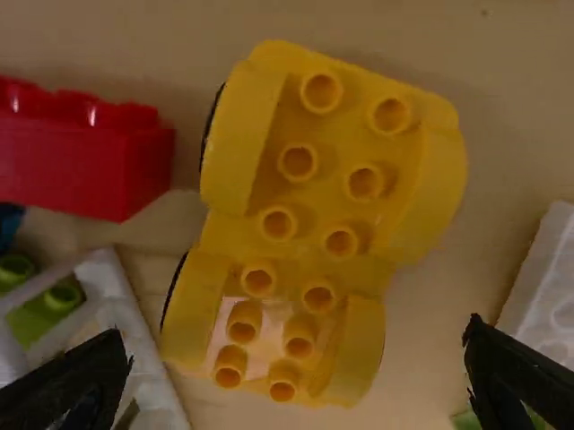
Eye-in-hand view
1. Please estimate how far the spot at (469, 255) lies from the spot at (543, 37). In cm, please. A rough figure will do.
Somewhere around 7 cm.
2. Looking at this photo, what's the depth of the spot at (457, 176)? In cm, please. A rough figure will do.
8 cm from the camera.
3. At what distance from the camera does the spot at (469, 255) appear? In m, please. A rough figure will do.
Maybe 0.12 m.
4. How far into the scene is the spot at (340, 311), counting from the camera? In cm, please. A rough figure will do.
10 cm, roughly.
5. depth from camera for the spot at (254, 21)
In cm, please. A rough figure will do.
9 cm.
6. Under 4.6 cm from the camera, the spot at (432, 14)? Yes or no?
no
